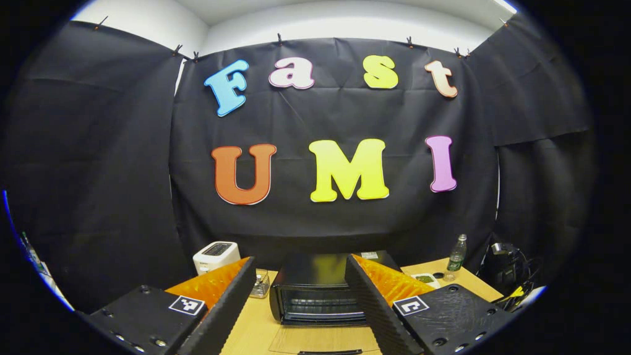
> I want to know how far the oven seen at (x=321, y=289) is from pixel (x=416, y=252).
That's roughly 615 millimetres.
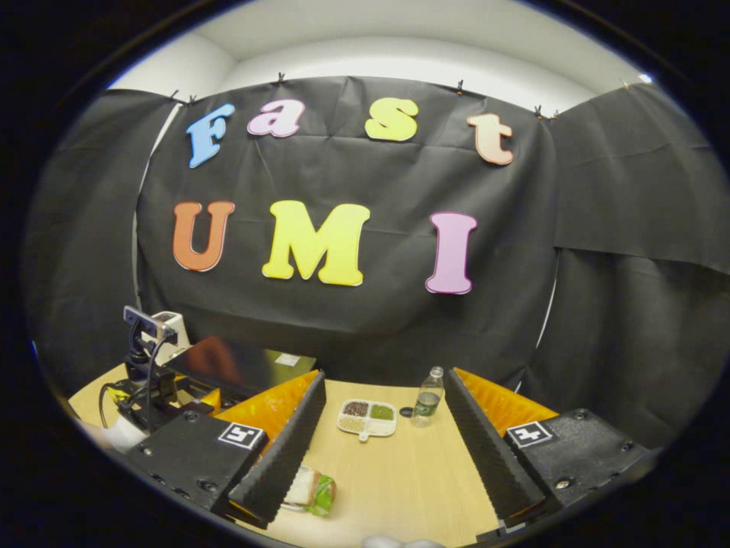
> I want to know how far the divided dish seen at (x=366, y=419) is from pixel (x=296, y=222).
That's roughly 701 millimetres.
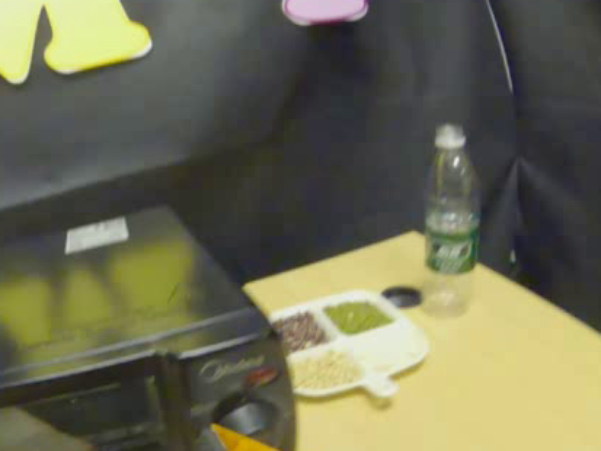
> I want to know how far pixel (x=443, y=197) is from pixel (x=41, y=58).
That's roughly 511 millimetres.
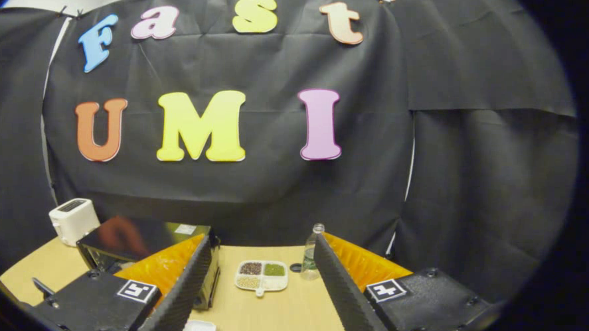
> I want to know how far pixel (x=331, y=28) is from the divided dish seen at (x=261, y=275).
That's roughly 1060 millimetres.
